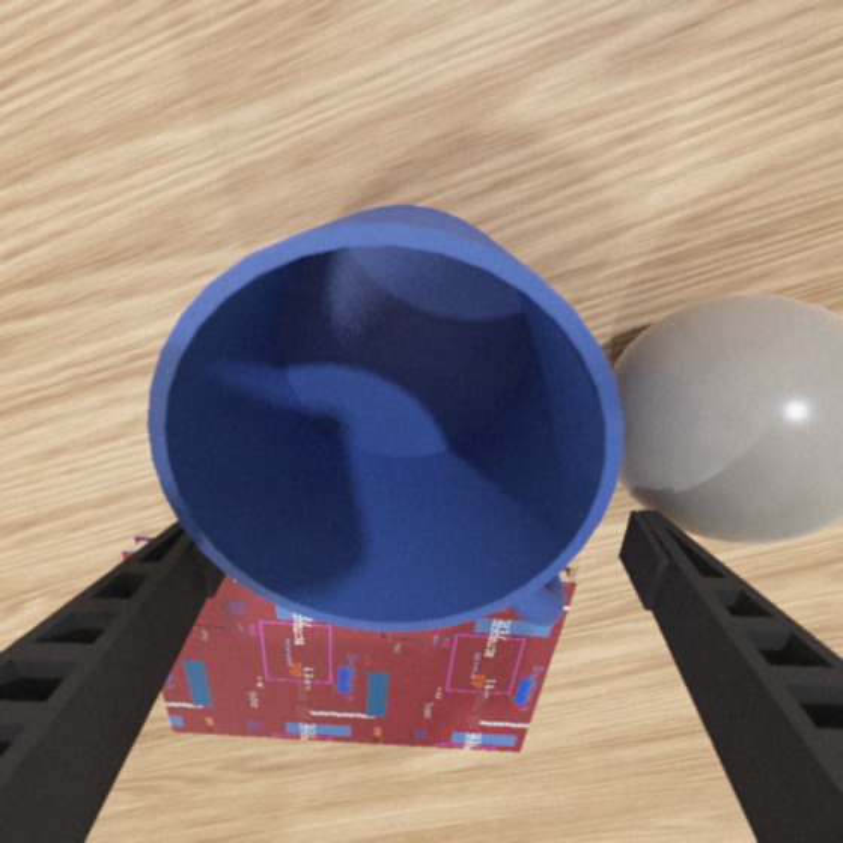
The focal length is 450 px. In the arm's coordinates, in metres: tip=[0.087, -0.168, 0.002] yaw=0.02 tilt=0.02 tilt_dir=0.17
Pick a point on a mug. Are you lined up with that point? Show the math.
Mug: pixel (387, 425)
Spot straight below the gripper: (428, 443)
Error right in the image: about -0.014 m
Error up in the image: about 0.007 m
Image right, in the arm's axes = (cos(yaw), sin(yaw)) = (cos(0.02), sin(0.02)) = (1.000, 0.020)
Image up, in the arm's axes = (-sin(yaw), cos(yaw)) = (-0.020, 1.000)
Move = error right * image right + error up * image up = -0.014 * (1.000, 0.020) + 0.007 * (-0.020, 1.000) = (-0.014, 0.007) m
Target = tip + move = (0.087, -0.168) + (-0.014, 0.007) = (0.073, -0.161) m
Distance to move = sqrt((-0.014)^2 + 0.007^2) = 0.016 m
Lined up (within 0.02 m)? 0.016 < 0.02, so yes
